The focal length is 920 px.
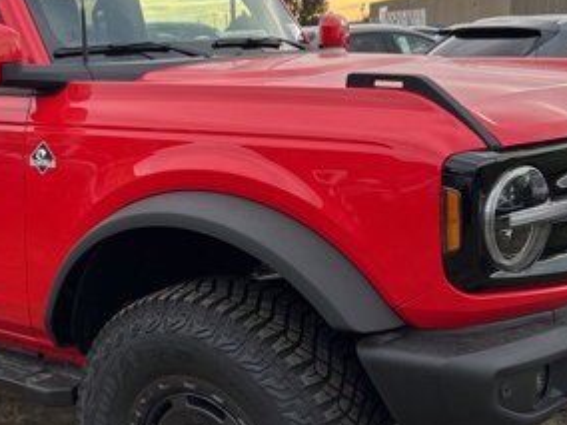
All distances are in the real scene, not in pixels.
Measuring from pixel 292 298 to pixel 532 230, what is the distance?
61 cm

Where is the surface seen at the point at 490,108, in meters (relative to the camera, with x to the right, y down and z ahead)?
(0.49, -0.25, 2.27)

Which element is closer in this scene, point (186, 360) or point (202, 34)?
point (186, 360)

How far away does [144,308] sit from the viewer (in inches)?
98.1

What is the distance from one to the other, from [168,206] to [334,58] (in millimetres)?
1102

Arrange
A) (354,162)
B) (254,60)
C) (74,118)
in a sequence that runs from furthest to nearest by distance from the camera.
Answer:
(254,60)
(74,118)
(354,162)

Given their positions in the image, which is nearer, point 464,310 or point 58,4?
point 464,310

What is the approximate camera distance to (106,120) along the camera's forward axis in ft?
8.36

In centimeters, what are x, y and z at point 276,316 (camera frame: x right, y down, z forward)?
(-2, 26, 234)

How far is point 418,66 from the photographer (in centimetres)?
293

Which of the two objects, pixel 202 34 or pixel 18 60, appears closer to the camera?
pixel 18 60

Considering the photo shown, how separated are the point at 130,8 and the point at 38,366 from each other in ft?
4.15

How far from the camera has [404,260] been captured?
2.13m

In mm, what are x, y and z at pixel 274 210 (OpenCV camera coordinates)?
(-25, -5, 2289)

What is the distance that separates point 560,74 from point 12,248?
5.79 ft

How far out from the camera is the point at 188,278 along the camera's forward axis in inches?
113

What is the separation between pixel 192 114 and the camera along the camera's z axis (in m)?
2.43

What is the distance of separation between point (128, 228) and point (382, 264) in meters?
0.69

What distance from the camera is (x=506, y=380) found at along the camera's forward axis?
214 centimetres

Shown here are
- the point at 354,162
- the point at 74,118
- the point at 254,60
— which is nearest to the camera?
the point at 354,162

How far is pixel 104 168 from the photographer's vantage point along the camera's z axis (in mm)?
2537

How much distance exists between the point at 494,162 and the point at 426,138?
0.51 ft

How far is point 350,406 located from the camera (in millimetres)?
2255
